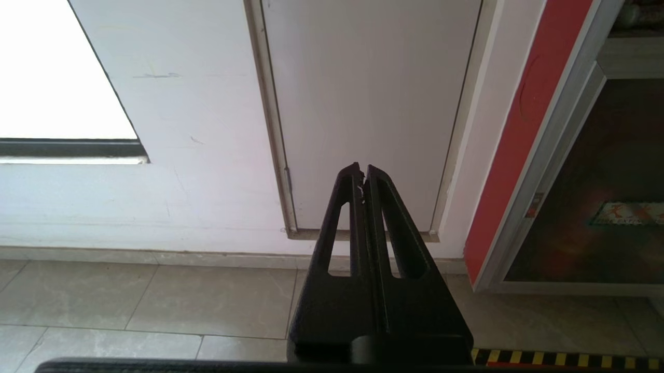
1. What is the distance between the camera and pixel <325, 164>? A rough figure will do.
About 1104 millimeters.
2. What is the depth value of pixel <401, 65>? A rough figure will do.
About 873 millimeters.
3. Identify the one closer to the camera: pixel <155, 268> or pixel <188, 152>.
Pixel <188, 152>.
